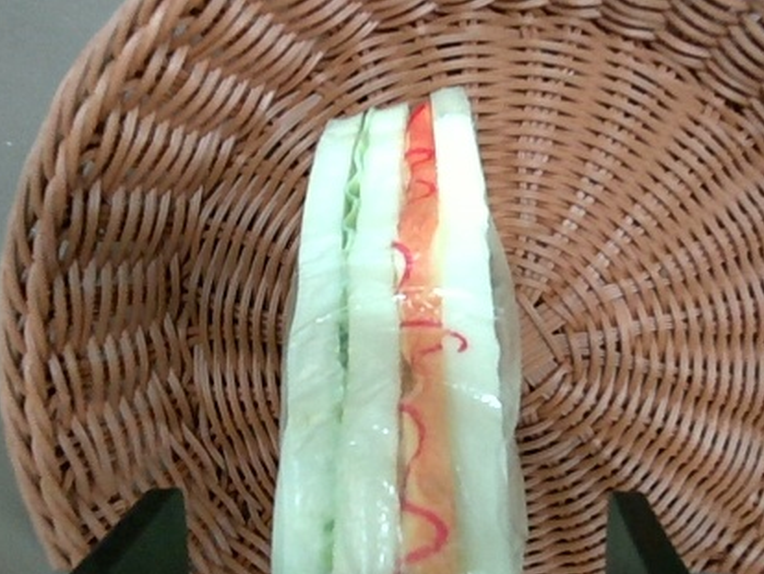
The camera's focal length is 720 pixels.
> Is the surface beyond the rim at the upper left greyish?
Yes, the surface there looks grey.
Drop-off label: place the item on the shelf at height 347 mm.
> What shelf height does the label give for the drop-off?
347 mm.
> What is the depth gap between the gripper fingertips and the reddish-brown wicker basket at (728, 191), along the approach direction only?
About 8.4 cm along the axis.
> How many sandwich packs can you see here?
Just one.
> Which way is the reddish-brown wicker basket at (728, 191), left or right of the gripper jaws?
The answer is right.
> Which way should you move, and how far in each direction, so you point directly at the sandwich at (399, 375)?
The move is 0.0 cm left and 3.1 cm up.
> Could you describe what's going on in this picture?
A sandwich in clear wrapping lies in a round, woven reddish-brown basket. Its pale layers have green and orange-red fillings showing between them. Two dark gripper fingers poke in at the bottom corners, and a grey surface shows at the left.
